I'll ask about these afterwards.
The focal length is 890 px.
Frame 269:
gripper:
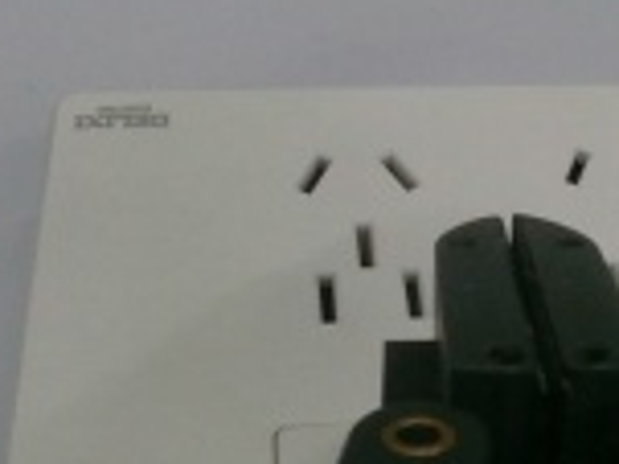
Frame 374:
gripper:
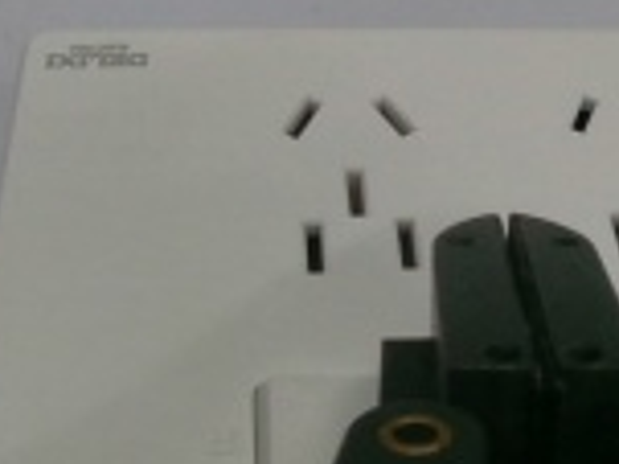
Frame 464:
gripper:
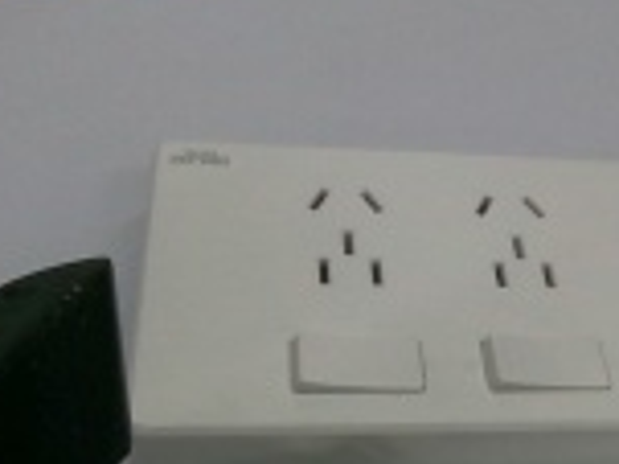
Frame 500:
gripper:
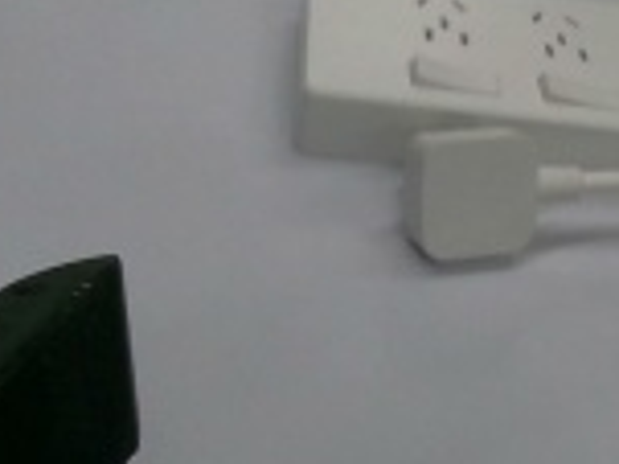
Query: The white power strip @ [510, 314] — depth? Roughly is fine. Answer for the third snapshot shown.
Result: Approximately 21 centimeters.
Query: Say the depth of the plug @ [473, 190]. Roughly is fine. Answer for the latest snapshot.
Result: I'd say 25 centimeters.
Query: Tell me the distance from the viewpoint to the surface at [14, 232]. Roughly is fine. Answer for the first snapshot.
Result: 17 centimeters or so.
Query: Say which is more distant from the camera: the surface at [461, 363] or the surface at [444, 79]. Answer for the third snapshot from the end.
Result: It would be the surface at [444, 79].
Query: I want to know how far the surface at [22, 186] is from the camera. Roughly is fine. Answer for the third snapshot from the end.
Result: Depth: 13 centimeters.
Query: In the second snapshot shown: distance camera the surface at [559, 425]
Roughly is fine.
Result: It's 7 centimeters away.
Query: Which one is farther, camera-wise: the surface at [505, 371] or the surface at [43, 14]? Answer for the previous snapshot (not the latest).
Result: The farther one is the surface at [43, 14].
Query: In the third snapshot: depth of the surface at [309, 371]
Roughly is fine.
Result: Approximately 19 centimeters.
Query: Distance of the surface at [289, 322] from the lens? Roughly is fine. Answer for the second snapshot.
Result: Approximately 11 centimeters.
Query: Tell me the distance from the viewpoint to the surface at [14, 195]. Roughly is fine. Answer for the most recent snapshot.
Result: Looks like 26 centimeters.
